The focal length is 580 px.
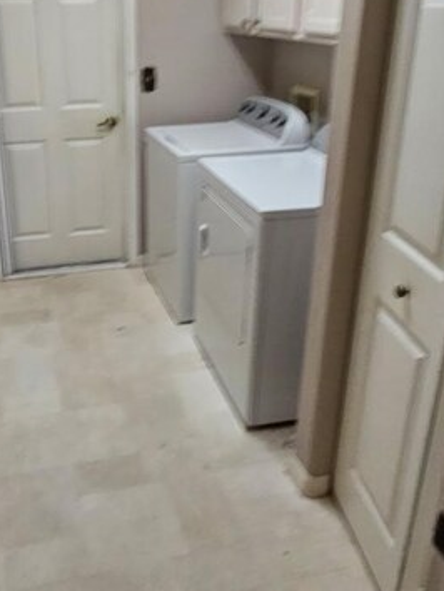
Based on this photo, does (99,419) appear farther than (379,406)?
Yes

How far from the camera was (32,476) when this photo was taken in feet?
6.91

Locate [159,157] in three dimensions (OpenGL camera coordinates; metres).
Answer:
(-0.34, 0.74, -2.98)

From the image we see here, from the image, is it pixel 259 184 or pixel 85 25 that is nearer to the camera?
pixel 259 184

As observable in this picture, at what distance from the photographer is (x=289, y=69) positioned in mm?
3133

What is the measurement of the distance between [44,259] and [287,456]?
1915 millimetres

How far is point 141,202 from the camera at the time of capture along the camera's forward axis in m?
3.41

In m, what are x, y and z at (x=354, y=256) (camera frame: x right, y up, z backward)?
(0.36, 0.13, -1.70)

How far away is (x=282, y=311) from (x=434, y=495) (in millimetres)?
805

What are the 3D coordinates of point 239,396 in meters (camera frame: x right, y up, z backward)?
(0.05, -0.37, -2.39)

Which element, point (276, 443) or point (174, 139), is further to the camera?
point (174, 139)

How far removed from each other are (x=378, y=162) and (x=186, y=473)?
1.26 meters

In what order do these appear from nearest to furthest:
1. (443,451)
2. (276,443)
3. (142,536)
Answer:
(443,451), (142,536), (276,443)

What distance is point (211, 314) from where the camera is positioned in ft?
8.51

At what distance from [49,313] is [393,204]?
208 cm

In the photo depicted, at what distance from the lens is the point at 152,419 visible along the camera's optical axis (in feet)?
7.85

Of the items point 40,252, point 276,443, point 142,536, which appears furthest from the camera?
point 40,252

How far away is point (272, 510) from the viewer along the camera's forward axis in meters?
2.06

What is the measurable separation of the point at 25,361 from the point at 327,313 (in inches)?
60.2

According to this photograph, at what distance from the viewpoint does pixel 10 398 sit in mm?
2449

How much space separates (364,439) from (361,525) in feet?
0.90

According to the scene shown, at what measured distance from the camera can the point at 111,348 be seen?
2.81 meters

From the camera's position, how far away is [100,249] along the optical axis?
11.6 ft
